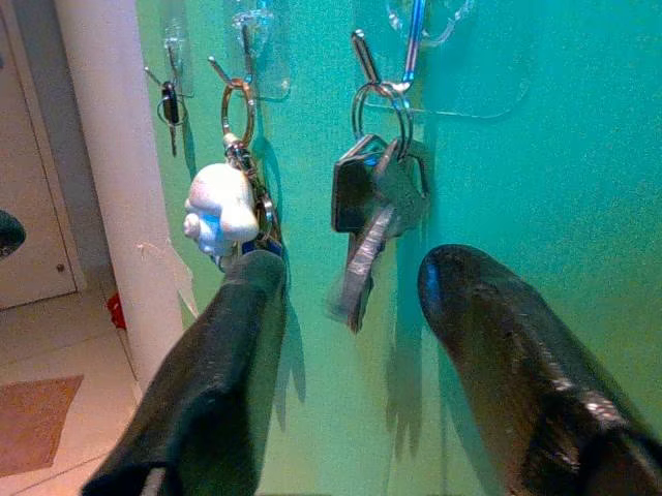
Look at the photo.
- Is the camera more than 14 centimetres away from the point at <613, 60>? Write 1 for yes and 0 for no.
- 0
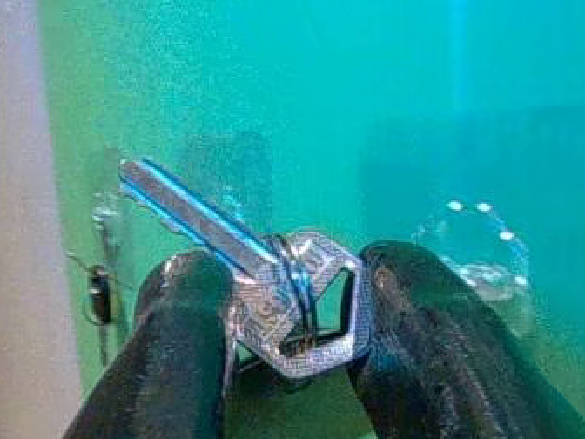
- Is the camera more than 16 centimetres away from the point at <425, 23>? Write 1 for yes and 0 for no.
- 0
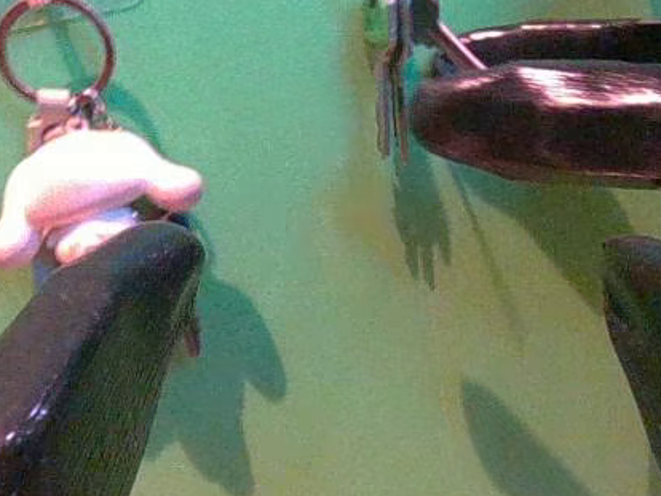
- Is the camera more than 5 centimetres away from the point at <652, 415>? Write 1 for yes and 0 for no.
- 1
